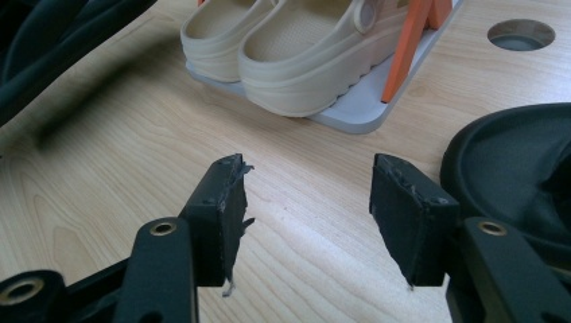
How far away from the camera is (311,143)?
245 millimetres

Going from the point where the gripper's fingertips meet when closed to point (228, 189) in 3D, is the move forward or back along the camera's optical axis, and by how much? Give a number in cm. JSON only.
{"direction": "back", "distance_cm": 3.2}

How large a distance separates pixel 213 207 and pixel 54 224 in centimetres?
26.9

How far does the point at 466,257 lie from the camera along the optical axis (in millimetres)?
65

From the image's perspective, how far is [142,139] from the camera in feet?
0.980

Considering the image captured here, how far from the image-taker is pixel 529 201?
162 millimetres

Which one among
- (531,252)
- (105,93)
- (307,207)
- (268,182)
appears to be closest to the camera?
(531,252)

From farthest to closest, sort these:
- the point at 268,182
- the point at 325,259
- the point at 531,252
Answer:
the point at 268,182
the point at 325,259
the point at 531,252

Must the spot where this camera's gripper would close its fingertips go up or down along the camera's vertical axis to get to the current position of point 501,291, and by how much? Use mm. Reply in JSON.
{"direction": "down", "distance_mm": 16}

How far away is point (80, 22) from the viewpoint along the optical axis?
0.954ft

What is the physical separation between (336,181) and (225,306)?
113 millimetres

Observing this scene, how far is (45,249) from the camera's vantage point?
24.4cm

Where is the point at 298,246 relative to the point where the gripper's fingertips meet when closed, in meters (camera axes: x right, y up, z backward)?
(0.000, -0.051, -0.084)

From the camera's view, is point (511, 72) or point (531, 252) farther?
point (511, 72)

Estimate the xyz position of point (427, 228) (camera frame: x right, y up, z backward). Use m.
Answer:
(0.035, -0.017, -0.072)

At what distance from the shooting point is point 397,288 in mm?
168

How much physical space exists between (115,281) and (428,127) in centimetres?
22.8

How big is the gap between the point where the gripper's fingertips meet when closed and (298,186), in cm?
11.2

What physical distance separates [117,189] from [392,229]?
0.256 metres

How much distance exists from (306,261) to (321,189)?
0.054 m

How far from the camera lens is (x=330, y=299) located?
0.173m

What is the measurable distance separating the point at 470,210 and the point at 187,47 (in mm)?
266

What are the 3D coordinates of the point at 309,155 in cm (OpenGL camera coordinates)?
(2.0, 0.5, -23.9)

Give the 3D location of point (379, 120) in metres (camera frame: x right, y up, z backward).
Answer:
(0.075, 0.032, -0.233)

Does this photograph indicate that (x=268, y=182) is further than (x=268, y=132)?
No

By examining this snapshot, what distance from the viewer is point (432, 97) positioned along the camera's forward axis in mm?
244
